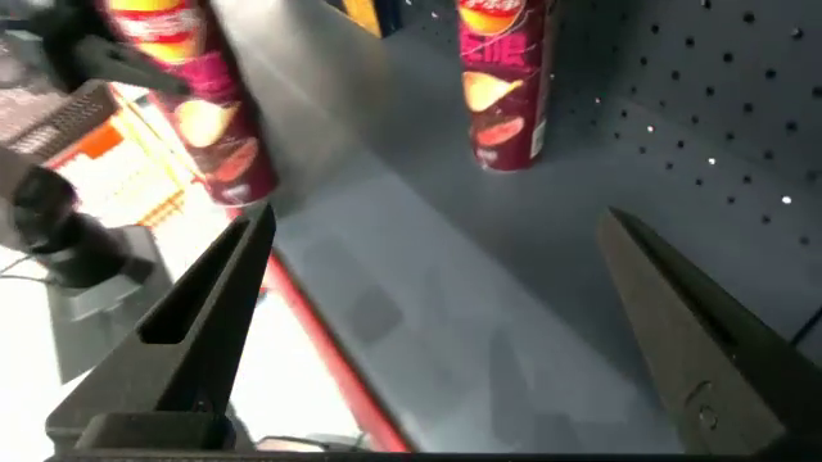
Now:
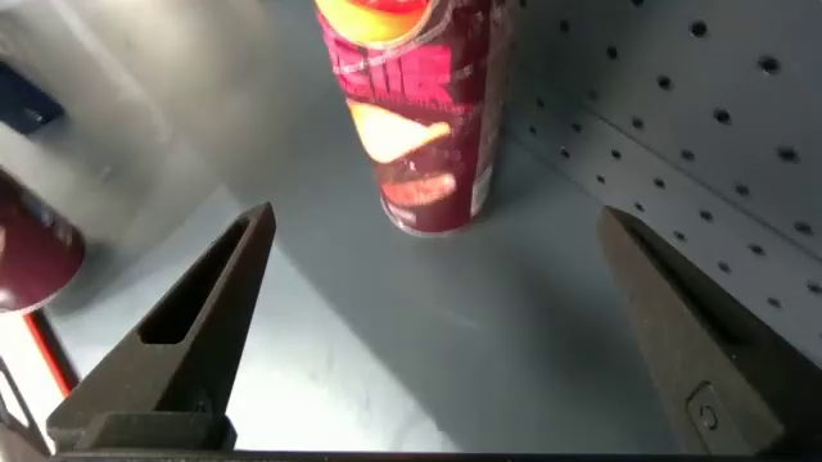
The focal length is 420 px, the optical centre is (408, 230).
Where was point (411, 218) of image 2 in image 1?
[492, 157]
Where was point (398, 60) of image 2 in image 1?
[499, 42]
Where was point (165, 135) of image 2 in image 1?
[324, 117]
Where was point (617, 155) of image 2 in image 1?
[624, 114]
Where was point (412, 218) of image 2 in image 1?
[493, 157]
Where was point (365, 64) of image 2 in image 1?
[481, 47]
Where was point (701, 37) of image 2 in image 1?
[658, 33]
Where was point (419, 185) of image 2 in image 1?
[501, 126]
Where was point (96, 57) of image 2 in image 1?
[277, 73]
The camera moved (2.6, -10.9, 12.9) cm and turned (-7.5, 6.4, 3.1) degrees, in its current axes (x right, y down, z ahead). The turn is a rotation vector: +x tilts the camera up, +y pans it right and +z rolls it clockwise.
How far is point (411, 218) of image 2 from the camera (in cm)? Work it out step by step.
Match in image 1: (492, 157)
Lens distortion: small
With the camera's turn undone = (492, 157) rotated by (7.5, -6.4, -3.1) degrees = (440, 97)
Parallax in y = 97 - 218 = -121 px
Pixels from centre = 97 - 230 = -133 px
Depth = (focal length * move down - pixels from centre * move ahead) / parallax = (420 * (-10.9) - (-133) * 12.9) / (-121) = (-4578 - (-1715.7)) / (-121) = -2862.3 / (-121) = 23.7 cm
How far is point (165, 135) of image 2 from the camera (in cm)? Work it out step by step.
Match in image 1: (324, 117)
Lens distortion: small
With the camera's turn undone = (324, 117) rotated by (7.5, -6.4, -3.1) degrees = (261, 57)
Parallax in x = 261 - 165 = 96 px
Pixels from centre = 261 - 408 = -147 px
Depth = (focal length * move right - pixels from centre * move ahead) / parallax = (420 * 2.6 - (-147) * 12.9) / 96 = (1092 - (-1896.3)) / 96 = 2988.3 / 96 = 31.1 cm
